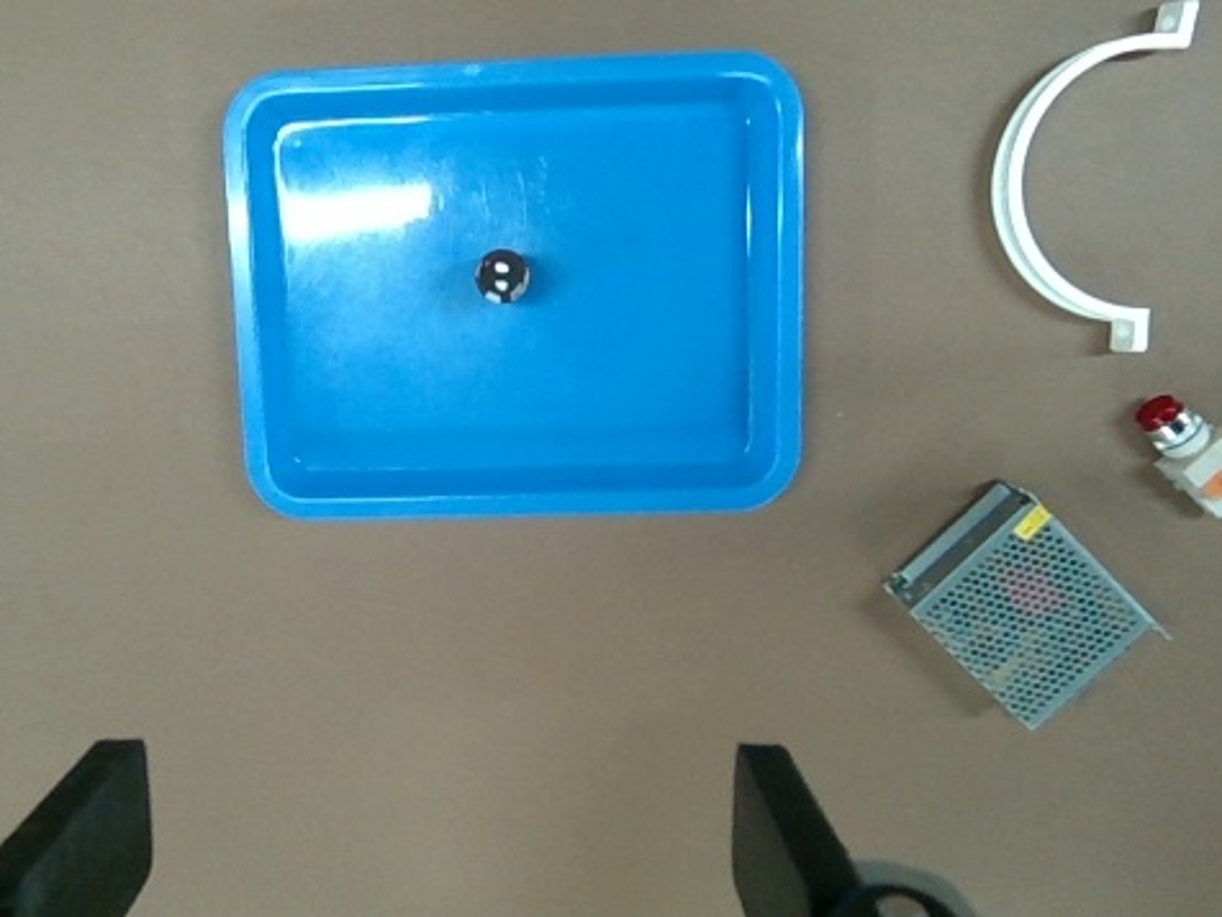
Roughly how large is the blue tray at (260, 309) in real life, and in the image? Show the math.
Actual size ≈ 33.9 cm
Edge pixels: (234, 293), (804, 280)
Size in pixels = √((804 - 234)² + (293 - 280)²) = 570 px
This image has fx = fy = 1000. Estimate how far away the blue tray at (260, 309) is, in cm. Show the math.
Depth = focal length × actual size / size in pixels = 1000 × 33.9 / 570 = 59.5 cm
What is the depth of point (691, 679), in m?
0.648
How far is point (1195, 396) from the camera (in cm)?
60.8
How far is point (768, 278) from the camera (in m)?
0.591
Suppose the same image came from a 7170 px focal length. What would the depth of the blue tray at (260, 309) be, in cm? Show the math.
Depth = focal length × actual size / size in pixels = 7170 × 33.9 / 570 = 426.4 cm
